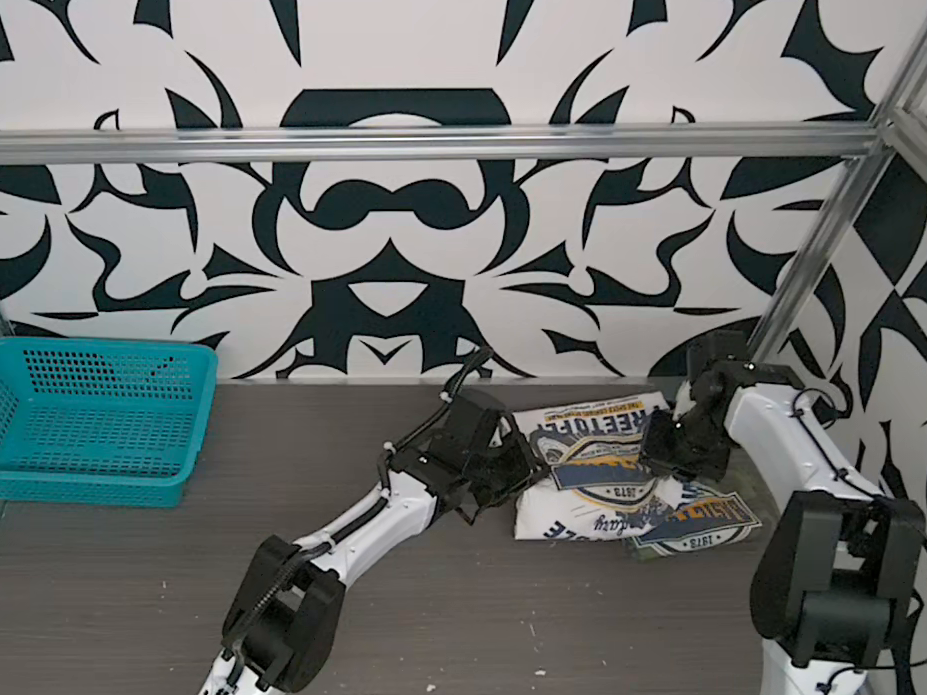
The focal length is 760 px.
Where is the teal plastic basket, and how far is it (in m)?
(84, 421), 1.184 m
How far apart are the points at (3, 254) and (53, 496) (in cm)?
36.1
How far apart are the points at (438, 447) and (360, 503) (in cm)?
15.7
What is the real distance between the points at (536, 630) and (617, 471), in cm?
24.4
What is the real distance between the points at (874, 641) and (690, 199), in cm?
67.9
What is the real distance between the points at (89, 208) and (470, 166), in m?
0.52
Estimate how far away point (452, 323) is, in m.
1.20
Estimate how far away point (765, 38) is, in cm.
87.2
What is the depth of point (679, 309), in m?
1.18
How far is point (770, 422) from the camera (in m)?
0.69
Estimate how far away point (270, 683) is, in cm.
69.5
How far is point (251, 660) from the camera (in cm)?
71.3
